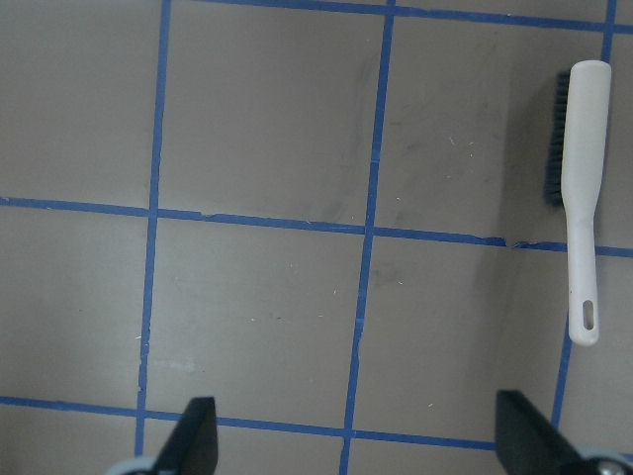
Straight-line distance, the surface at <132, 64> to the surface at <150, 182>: 13 centimetres.
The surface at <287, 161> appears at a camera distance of 51 centimetres.
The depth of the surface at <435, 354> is 53 centimetres.
